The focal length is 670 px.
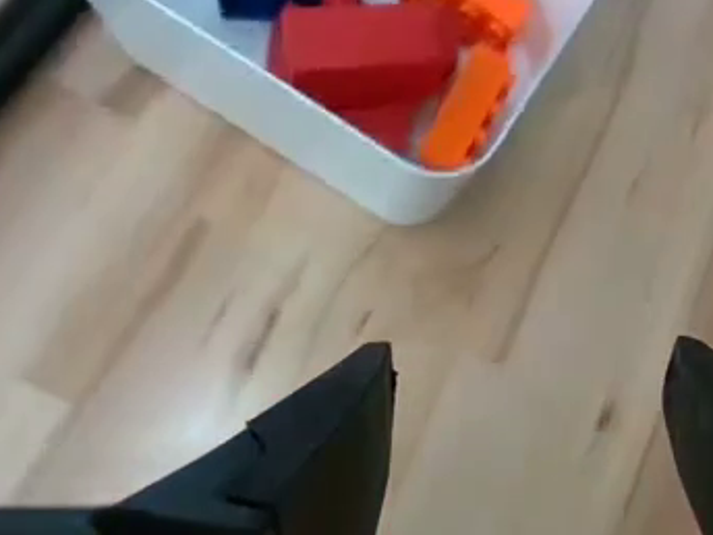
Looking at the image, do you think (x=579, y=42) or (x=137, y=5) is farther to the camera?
(x=579, y=42)

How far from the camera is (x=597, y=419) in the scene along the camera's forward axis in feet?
0.960

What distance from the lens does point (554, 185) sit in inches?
12.71

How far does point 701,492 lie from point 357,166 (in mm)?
197

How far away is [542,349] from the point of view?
300 mm

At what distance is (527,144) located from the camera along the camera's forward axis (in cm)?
32.8

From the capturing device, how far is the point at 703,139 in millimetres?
334

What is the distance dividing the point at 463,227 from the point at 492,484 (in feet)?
0.383

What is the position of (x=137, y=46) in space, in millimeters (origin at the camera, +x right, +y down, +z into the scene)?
(-92, -95, 304)

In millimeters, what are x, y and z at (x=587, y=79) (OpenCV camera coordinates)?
(122, -100, 340)

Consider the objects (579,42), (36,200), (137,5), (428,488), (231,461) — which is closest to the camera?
(231,461)

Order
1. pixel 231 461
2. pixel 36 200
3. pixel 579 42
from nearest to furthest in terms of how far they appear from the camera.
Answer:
pixel 231 461 < pixel 36 200 < pixel 579 42

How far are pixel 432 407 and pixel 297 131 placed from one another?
0.129m

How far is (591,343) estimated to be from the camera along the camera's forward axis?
30.2 centimetres

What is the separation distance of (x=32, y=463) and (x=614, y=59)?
329 mm

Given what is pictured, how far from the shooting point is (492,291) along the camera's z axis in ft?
1.007

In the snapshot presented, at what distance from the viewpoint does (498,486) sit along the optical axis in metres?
0.284

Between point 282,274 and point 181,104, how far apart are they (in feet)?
0.307

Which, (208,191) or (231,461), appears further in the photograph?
(208,191)

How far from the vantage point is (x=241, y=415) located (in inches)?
11.32

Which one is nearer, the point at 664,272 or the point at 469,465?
the point at 469,465

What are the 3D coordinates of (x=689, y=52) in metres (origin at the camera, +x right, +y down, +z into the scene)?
(0.185, -0.120, 0.348)

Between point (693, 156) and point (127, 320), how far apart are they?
0.284 metres
